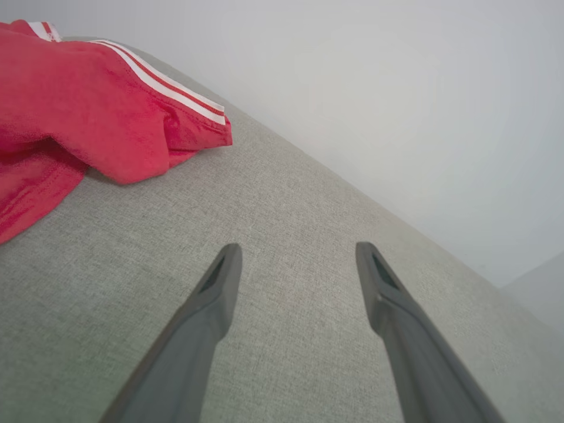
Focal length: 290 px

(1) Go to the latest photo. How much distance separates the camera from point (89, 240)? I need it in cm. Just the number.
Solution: 19.3
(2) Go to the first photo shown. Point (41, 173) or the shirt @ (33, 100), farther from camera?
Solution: point (41, 173)
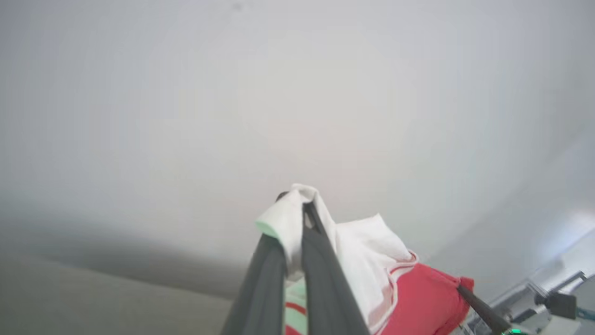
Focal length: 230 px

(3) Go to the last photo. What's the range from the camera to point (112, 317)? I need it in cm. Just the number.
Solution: 24.4
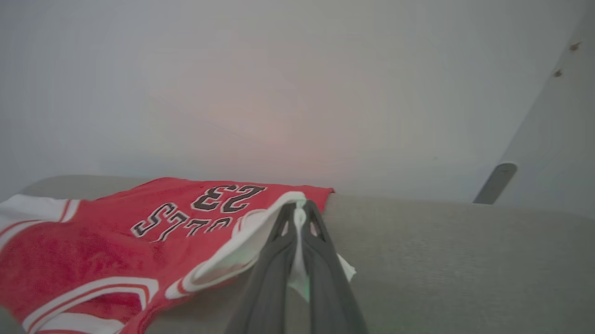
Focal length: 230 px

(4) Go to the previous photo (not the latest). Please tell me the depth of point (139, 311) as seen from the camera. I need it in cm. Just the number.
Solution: 26.7
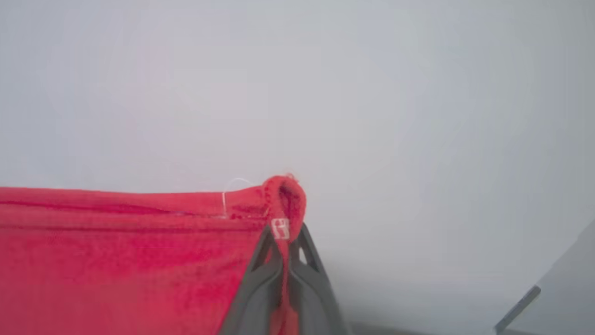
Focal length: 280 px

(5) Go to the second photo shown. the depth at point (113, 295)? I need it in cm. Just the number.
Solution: 26.1
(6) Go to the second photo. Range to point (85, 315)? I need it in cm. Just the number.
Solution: 22.9
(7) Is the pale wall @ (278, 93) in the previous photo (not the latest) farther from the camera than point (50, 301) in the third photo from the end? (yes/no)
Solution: Yes.
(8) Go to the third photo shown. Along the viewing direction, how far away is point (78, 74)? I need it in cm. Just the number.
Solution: 38.8
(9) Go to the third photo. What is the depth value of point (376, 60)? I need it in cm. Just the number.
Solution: 31.1
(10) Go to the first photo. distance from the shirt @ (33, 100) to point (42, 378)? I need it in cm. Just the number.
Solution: 15.0
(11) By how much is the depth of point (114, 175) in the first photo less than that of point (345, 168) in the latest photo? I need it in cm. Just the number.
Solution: 11.5
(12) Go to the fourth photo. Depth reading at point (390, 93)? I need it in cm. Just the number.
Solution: 29.0
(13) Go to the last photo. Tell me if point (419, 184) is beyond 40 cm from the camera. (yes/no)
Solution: No.
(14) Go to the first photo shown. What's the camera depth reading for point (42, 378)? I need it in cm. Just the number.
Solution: 14.6
